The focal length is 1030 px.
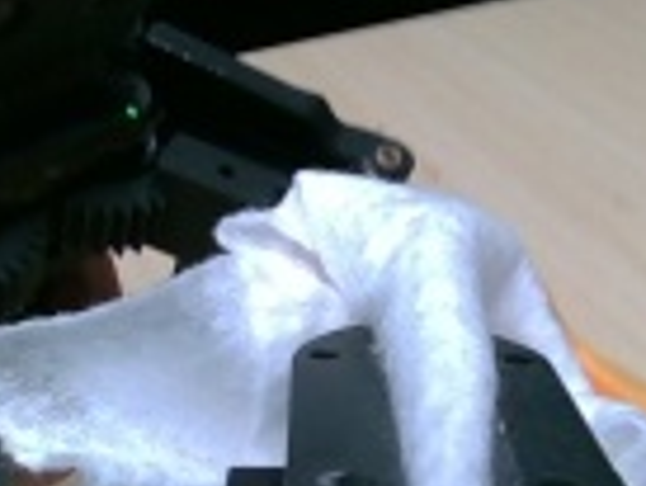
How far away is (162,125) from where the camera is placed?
194 millimetres

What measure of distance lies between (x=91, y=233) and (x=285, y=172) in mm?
39

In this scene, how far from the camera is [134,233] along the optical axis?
181 millimetres

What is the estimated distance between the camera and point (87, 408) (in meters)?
0.12

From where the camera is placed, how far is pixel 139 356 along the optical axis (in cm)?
12.0

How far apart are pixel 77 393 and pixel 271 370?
23 mm

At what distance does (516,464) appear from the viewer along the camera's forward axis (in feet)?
0.26

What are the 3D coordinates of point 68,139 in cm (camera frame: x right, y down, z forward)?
(-4.1, -1.6, 16.7)

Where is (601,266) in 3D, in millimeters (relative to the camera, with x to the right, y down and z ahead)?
(104, 9, 387)

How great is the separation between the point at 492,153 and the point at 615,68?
11.8cm

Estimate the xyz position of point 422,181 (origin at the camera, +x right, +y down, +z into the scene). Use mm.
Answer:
(43, -26, 447)

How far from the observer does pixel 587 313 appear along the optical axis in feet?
1.19

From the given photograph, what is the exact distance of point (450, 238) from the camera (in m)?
0.12

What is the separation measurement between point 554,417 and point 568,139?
40.7 cm

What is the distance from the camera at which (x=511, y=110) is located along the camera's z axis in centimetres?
50.6

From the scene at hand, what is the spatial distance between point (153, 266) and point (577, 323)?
0.522ft

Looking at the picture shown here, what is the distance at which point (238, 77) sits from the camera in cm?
19.3
